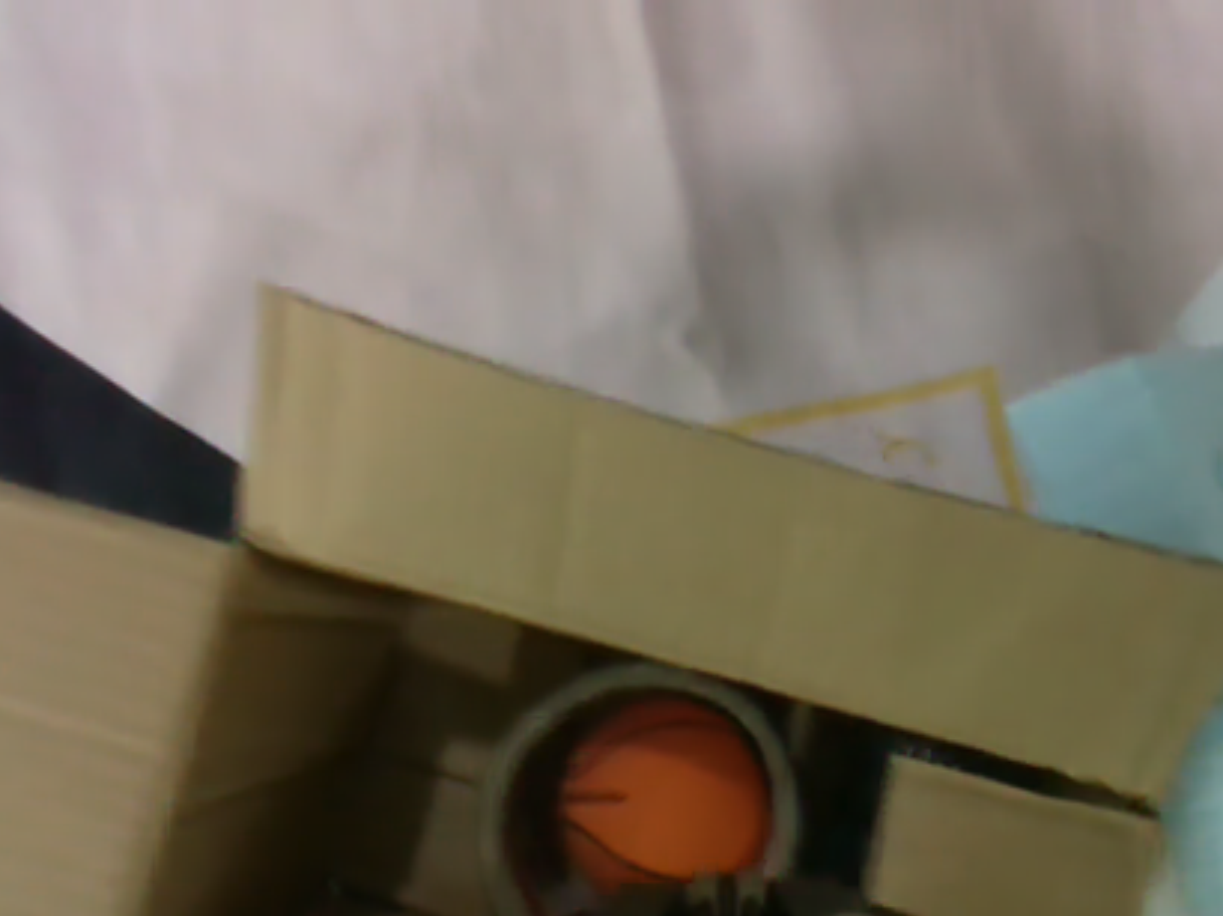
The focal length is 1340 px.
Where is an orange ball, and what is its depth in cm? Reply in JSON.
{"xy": [663, 789], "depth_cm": 36.5}
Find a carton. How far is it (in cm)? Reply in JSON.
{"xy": [192, 717], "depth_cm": 28.6}
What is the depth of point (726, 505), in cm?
26.2
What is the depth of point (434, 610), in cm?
41.6
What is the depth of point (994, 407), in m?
0.423
